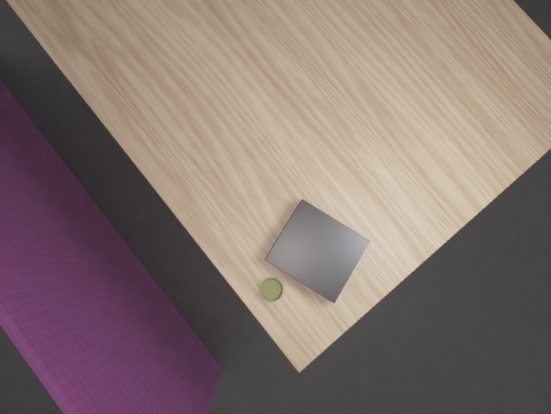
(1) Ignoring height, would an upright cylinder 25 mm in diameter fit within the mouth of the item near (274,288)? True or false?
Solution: True
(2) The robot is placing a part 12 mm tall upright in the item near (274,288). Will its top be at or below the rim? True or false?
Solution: False
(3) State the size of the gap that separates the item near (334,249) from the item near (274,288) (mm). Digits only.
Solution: 19
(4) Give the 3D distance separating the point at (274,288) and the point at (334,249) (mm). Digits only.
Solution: 158
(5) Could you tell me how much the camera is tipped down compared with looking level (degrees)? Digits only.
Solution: 81
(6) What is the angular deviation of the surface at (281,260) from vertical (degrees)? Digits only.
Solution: 90
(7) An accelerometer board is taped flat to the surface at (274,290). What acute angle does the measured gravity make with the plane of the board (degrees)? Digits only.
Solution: 90
